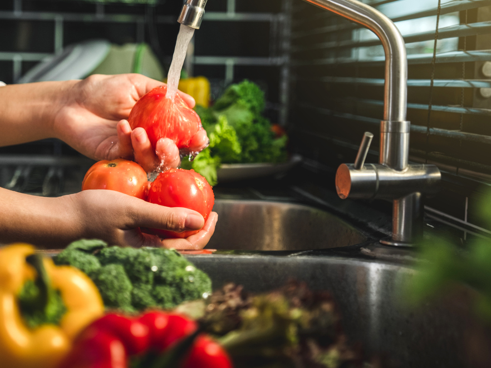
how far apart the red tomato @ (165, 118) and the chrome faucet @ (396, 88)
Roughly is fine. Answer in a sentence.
The 3D distance between the red tomato @ (165, 118) and the chrome faucet @ (396, 88) comes to 25 centimetres.

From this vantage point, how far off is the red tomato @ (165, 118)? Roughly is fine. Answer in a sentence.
The red tomato @ (165, 118) appears at a camera distance of 90 centimetres.

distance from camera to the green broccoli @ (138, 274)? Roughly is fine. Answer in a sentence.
The z-distance from the camera to the green broccoli @ (138, 274) is 64 centimetres.

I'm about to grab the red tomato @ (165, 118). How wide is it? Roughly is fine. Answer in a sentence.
The breadth of the red tomato @ (165, 118) is about 8 centimetres.

